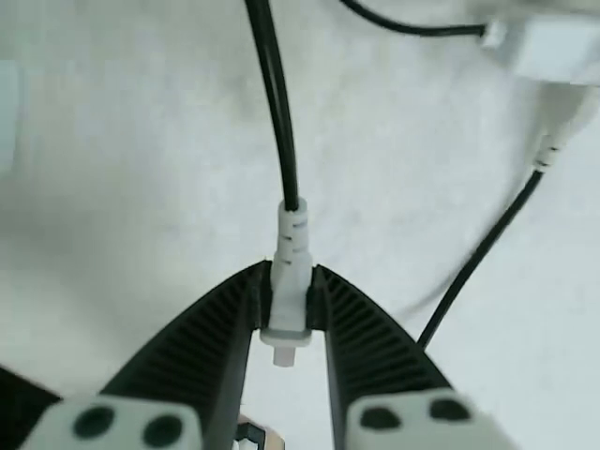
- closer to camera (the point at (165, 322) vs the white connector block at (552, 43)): the white connector block at (552, 43)
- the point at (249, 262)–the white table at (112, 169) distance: 0.07 meters
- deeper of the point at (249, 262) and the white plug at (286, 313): the point at (249, 262)
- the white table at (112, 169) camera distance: 0.18 meters
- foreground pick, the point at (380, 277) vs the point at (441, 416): the point at (441, 416)
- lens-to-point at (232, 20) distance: 0.16 meters
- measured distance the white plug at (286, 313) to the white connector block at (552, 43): 0.13 meters
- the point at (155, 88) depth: 0.17 meters
